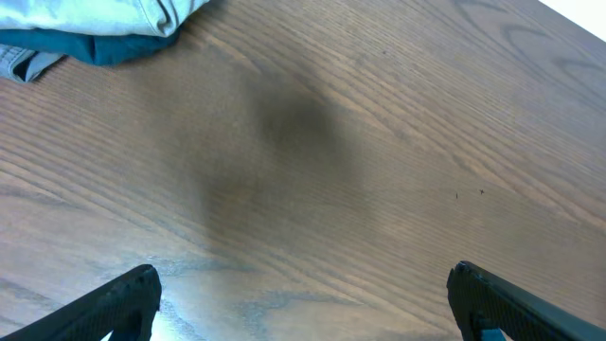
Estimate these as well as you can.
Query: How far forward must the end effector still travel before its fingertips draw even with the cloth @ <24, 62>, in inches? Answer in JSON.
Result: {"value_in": 7.3}
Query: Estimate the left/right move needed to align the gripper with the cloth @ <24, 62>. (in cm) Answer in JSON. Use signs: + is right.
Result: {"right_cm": -22.4}
